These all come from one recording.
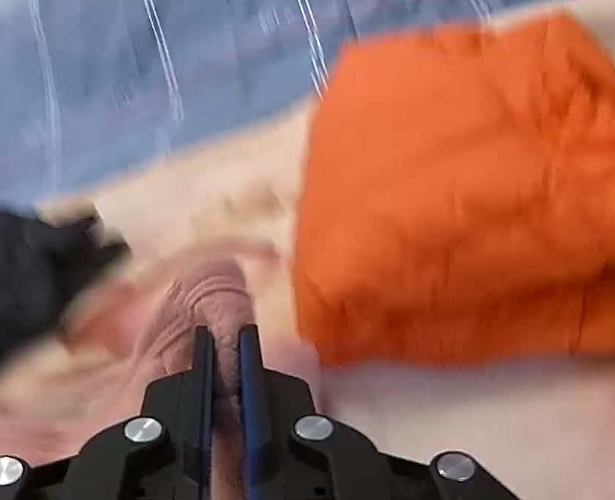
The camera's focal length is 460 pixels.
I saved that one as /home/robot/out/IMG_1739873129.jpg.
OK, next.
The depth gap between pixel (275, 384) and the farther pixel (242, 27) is 0.712 m.
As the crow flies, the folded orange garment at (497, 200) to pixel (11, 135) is 1.150 m.
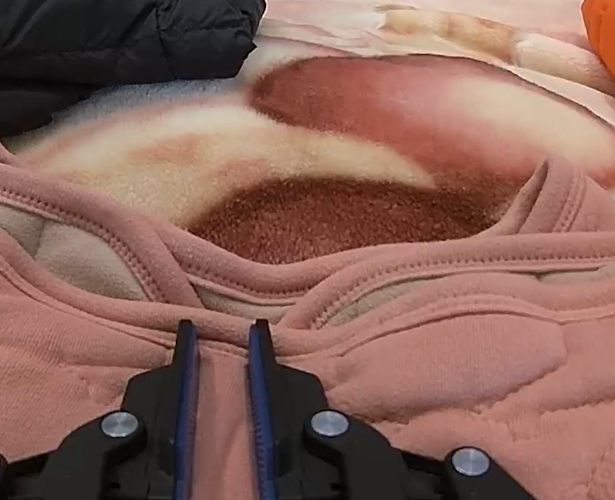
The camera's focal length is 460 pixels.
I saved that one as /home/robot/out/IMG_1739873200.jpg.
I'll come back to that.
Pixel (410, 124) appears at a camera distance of 0.168 m.
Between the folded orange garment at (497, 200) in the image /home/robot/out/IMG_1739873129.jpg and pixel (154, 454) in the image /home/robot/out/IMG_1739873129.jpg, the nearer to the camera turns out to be pixel (154, 454) in the image /home/robot/out/IMG_1739873129.jpg.
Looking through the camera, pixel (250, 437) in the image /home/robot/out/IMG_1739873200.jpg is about 0.095 m away.
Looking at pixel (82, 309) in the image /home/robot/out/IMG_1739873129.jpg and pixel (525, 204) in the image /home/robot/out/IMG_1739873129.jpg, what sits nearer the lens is pixel (525, 204) in the image /home/robot/out/IMG_1739873129.jpg.
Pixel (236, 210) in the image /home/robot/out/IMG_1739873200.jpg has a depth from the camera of 0.145 m.
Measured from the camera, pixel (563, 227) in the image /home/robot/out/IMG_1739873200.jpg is 0.128 m away.
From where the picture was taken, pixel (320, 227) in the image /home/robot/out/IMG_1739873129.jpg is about 0.241 m away.
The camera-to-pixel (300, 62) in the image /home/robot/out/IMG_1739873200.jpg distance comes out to 0.200 m.
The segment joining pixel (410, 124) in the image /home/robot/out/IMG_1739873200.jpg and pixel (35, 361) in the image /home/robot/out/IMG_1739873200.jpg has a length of 0.149 m.
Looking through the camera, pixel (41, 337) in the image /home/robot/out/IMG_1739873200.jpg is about 0.105 m away.
